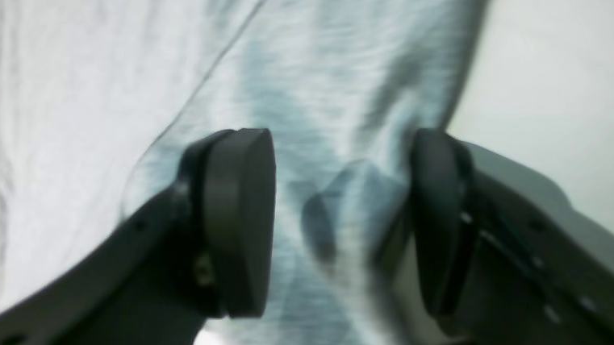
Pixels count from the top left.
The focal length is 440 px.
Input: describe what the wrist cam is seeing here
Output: Two dark gripper fingers are close up in front of a piece of grey-blue fabric, which has a seam or fold line running diagonally across it. There's paler cloth on the left and a smooth, light surface on the right.
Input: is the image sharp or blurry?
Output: Blurry and low-res
Input: checking depth order, the surface at 16,6 or the point located at 90,58 nearer the camera?
Output: The point located at 90,58
Input: Checking: how far is the surface at 103,35 from my camera right now? Give it in cm.
Output: Approximately 25.0 centimetres
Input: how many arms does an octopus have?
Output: An octopus has eight arms.
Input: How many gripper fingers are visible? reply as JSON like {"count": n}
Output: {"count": 2}
Input: Which has the larger depth value, the surface at 350,61 or the surface at 192,124?
Output: The surface at 192,124
